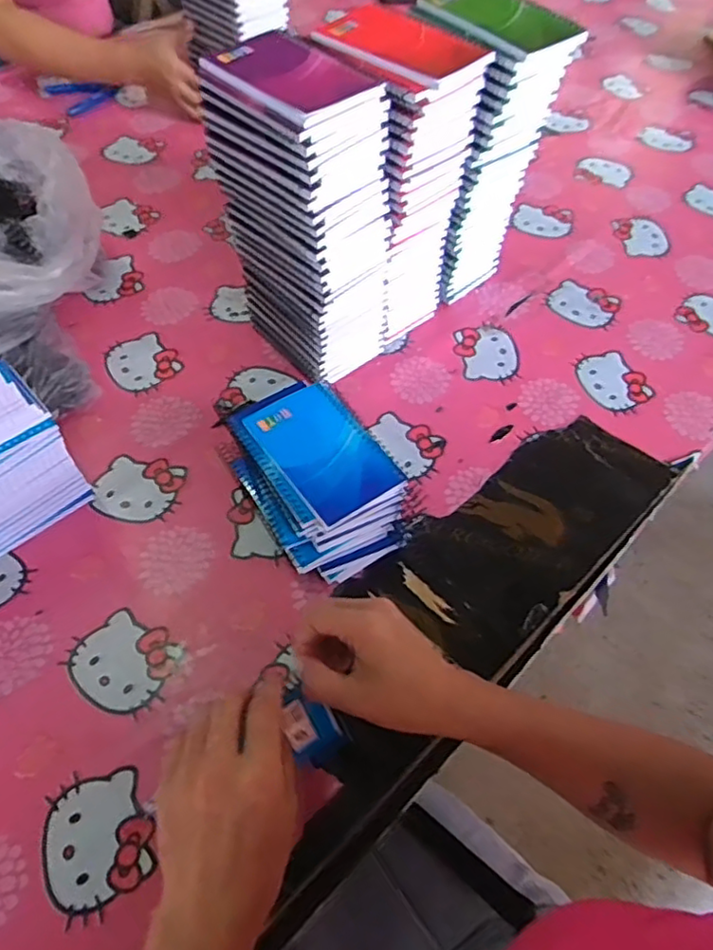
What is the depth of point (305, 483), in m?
0.52
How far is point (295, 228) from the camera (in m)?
0.56
